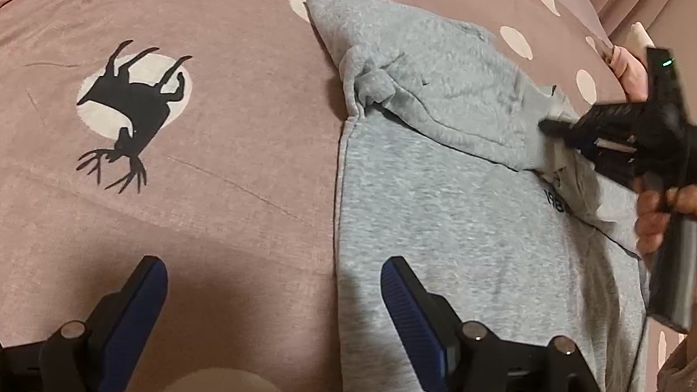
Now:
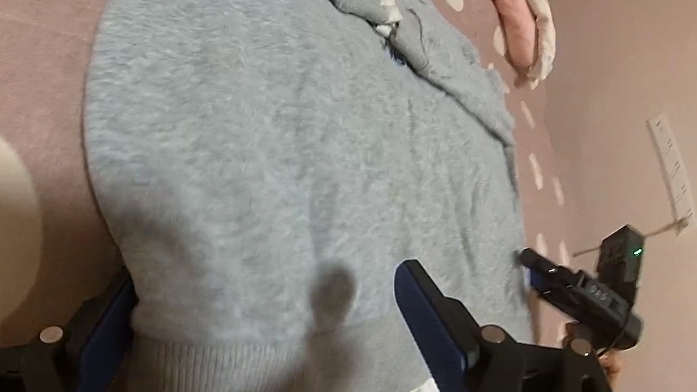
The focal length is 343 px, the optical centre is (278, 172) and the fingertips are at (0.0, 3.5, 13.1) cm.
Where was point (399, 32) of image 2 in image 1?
[561, 177]
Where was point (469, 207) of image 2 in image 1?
[605, 342]
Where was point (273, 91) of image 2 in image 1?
[477, 297]
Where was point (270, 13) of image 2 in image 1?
[471, 212]
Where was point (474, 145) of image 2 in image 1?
[615, 275]
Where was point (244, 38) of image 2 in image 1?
[454, 247]
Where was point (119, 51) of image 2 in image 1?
[366, 297]
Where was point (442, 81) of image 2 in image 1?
[593, 218]
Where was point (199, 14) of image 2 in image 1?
[418, 230]
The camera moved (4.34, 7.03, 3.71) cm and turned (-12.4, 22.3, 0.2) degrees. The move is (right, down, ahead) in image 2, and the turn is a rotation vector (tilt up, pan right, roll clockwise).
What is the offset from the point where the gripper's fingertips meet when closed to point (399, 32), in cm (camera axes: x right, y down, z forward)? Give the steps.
Same point in image 1: (561, 177)
Lens distortion: too large to triangulate
Depth ≈ 27.1 cm
Right of the camera ≈ 10.6 cm
Down from the camera ≈ -12.4 cm
From the fingertips = (right, down, depth) - fingertips = (10.6, -12.4, 27.1) - (0.0, 3.5, 13.1) = (10.6, -15.9, 14.0) cm
Is that point where the fingertips would close? no
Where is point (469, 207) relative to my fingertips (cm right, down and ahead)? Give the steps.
Same point in image 1: (605, 342)
Lens distortion: too large to triangulate
Depth ≈ 24.3 cm
Right of the camera ≈ 15.3 cm
Down from the camera ≈ 2.8 cm
From the fingertips = (right, down, depth) - fingertips = (15.3, 2.8, 24.3) - (0.0, 3.5, 13.1) = (15.3, -0.7, 11.2) cm
Is that point where the fingertips would close? no
